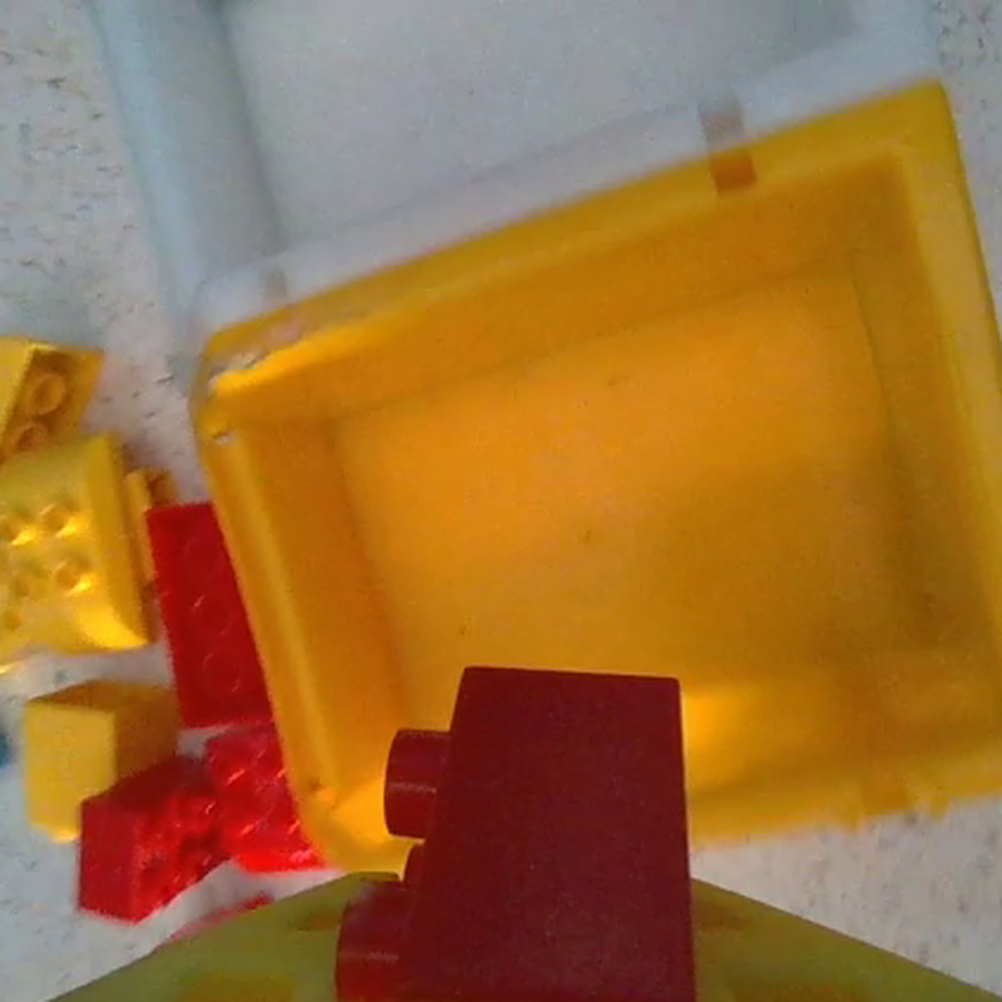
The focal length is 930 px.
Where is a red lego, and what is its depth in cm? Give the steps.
Pixel: (541, 877)
Opposite edges: (361, 902), (690, 902)
Apparent size = 690 − 361 = 329 px
Actual size ≈ 2.6 cm
Distance = focal length × actual size / apparent size = 930 × 2.6 / 329 = 7.3 cm
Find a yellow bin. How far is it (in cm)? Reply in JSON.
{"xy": [619, 548], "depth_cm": 24.6}
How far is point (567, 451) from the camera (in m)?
0.247
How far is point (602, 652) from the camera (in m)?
0.250
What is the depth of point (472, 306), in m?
0.180
